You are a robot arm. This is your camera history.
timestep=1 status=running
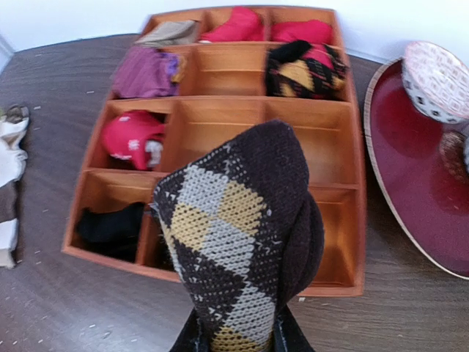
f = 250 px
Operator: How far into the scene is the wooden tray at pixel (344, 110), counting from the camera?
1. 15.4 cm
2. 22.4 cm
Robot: 2. 22.4 cm
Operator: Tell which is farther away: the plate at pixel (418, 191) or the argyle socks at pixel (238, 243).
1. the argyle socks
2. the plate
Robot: 2. the plate
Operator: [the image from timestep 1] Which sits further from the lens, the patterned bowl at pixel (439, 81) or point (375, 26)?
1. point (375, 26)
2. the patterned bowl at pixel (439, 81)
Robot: 1. point (375, 26)
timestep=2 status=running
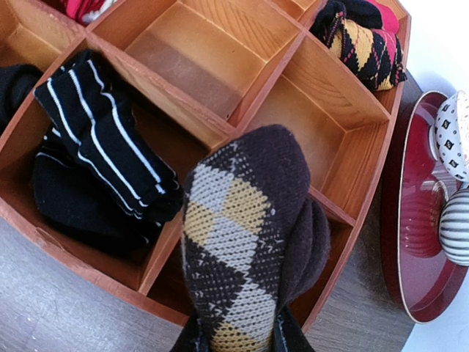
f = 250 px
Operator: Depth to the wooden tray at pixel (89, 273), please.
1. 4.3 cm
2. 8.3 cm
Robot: 2. 8.3 cm
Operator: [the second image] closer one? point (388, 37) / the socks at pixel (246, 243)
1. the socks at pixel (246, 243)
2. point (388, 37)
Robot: 1. the socks at pixel (246, 243)
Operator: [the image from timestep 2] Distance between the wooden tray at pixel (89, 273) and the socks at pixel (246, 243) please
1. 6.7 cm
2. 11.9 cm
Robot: 1. 6.7 cm
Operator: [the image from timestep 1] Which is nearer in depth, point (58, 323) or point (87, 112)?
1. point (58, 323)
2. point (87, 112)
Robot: 1. point (58, 323)
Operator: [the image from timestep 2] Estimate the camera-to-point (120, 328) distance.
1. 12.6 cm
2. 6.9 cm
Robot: 1. 12.6 cm
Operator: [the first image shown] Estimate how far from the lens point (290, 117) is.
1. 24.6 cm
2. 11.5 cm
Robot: 1. 24.6 cm
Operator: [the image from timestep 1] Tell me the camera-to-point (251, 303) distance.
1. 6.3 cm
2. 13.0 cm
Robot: 1. 6.3 cm
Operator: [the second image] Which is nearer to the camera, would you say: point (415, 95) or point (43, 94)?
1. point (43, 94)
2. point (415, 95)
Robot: 1. point (43, 94)
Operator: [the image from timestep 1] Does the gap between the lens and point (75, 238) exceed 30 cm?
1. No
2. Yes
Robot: 1. No
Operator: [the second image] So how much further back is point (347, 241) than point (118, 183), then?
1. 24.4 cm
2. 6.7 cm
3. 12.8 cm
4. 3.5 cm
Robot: 4. 3.5 cm
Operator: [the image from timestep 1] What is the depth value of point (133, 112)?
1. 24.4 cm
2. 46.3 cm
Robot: 1. 24.4 cm
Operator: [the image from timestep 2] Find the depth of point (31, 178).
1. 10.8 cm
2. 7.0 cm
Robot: 1. 10.8 cm
